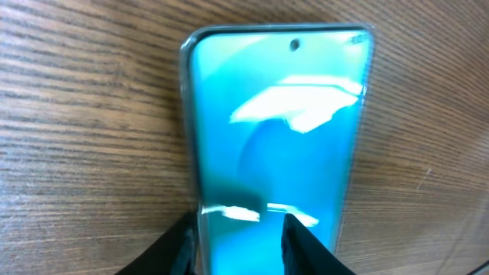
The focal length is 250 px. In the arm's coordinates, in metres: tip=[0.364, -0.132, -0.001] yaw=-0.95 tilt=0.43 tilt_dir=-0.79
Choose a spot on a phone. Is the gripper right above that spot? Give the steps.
Phone: pixel (273, 76)
Where the gripper would land: (237, 218)
Offset right in the picture ≈ 0.012 m
Offset up in the picture ≈ 0.056 m
Picture right, in the arm's axes = (cos(yaw), sin(yaw)) = (cos(-0.95), sin(-0.95)) = (0.582, -0.813)
Picture up, in the arm's axes = (-sin(yaw), cos(yaw)) = (0.813, 0.582)
Move = offset right × picture right + offset up × picture up = 0.012 × (0.582, -0.813) + 0.056 × (0.813, 0.582) = (0.053, 0.023) m
Goal = tip + move = (0.364, -0.132) + (0.053, 0.023) = (0.417, -0.109) m
Distance to move = √(0.053² + 0.023²) = 0.058 m
Lined up (within 0.02 m)? 0.058 ≥ 0.02, so no
